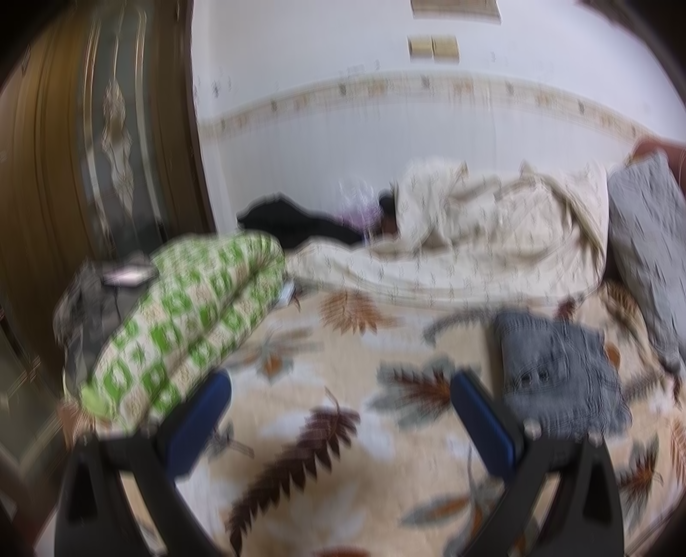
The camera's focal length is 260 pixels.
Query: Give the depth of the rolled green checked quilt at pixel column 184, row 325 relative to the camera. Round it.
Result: 0.31 m
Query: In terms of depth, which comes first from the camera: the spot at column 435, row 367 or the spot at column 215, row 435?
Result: The spot at column 215, row 435
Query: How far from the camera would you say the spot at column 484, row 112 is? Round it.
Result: 0.61 m
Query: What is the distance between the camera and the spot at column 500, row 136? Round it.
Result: 0.63 m
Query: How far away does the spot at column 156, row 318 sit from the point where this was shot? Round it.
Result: 0.28 m
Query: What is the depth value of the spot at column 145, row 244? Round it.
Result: 0.79 m
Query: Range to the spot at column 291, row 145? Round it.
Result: 0.89 m
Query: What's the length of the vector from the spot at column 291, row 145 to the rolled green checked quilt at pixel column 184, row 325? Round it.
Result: 0.85 m
